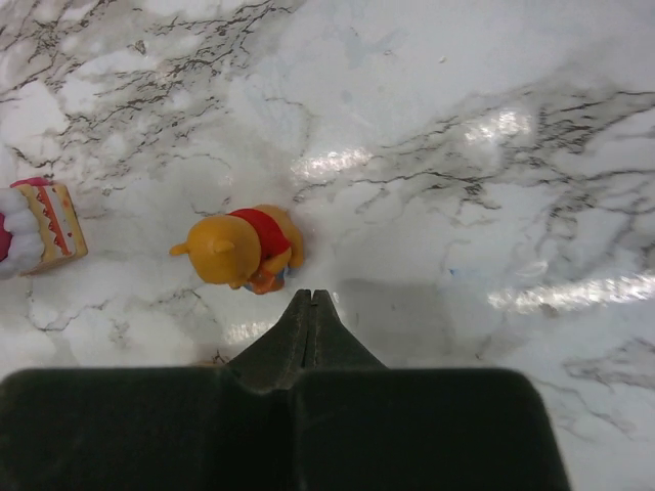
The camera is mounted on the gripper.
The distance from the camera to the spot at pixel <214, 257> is 13.2 cm.
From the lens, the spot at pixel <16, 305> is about 22.6 cm away.
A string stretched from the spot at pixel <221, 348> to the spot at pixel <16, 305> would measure 13.1 cm.
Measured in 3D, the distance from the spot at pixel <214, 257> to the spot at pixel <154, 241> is 7.9 cm.
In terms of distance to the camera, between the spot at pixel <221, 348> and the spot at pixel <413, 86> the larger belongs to the spot at pixel <221, 348>.
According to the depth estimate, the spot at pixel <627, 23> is 13.2 cm from the camera.
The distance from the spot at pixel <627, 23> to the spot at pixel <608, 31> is 0.6 cm.
